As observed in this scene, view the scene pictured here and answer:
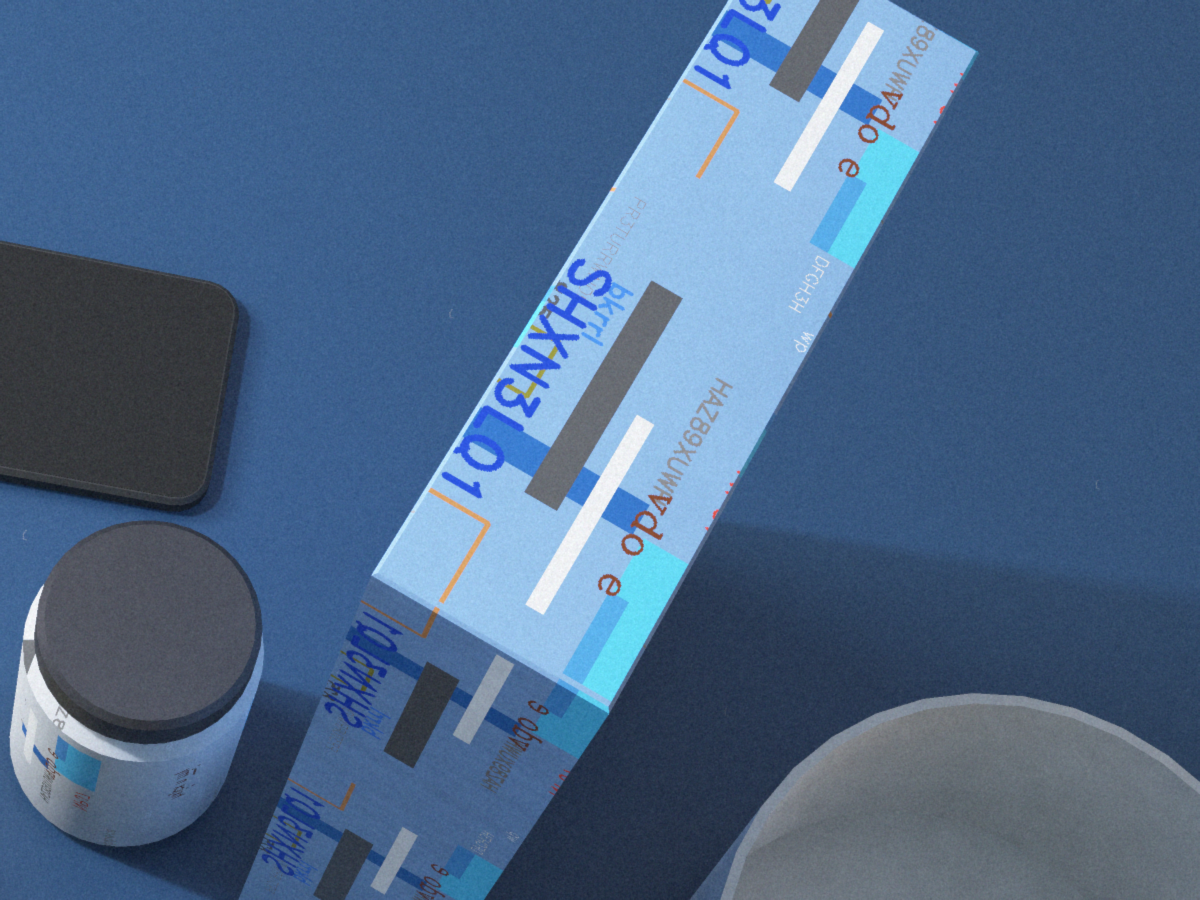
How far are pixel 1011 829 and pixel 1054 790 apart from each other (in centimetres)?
3.6

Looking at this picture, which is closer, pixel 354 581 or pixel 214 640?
pixel 214 640

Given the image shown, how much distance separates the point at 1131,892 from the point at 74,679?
32.4cm

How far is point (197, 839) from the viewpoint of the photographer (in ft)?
2.854

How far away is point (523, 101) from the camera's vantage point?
3.267ft

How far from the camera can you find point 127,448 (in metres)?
0.906

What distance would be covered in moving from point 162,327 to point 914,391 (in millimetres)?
244

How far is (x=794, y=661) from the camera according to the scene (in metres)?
0.934

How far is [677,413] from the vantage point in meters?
0.609

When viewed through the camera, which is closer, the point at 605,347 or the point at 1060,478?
the point at 605,347

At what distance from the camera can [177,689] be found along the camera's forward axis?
77.9 cm

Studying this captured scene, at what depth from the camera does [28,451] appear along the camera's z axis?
2.947 feet

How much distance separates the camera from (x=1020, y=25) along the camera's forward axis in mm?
1053

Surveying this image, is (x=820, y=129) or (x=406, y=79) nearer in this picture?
(x=820, y=129)

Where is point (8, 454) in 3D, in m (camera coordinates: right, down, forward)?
(-0.175, 0.001, 0.897)

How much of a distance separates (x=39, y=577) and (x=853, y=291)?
0.929 ft

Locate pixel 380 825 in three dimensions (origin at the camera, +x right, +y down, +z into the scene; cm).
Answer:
(-5.0, 8.6, 68.9)
